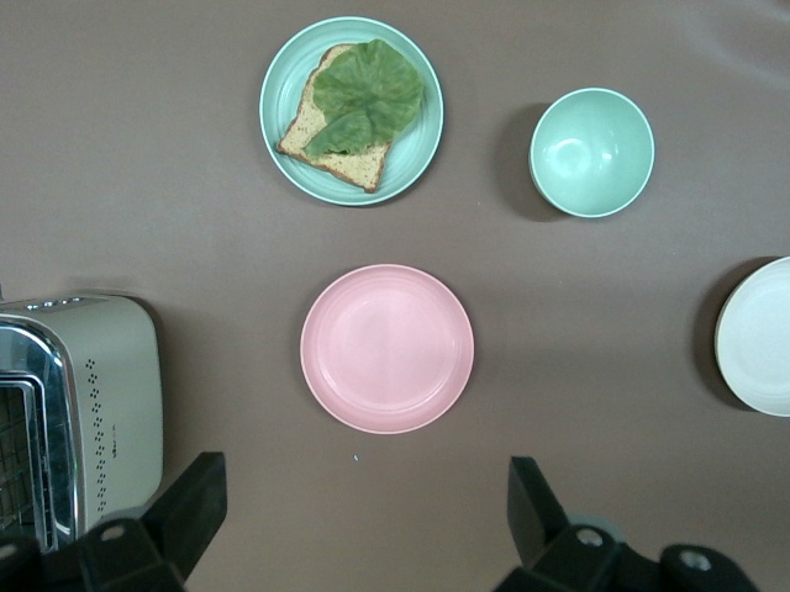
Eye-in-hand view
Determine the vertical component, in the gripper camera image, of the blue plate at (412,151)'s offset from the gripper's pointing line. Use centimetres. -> 19.8 up
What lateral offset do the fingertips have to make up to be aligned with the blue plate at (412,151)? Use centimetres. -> 2.5 right
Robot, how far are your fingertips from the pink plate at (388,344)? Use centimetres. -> 40.7
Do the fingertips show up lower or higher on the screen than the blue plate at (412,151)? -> lower
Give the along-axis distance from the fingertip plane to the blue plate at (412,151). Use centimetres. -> 39.5
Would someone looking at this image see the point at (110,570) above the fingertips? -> no
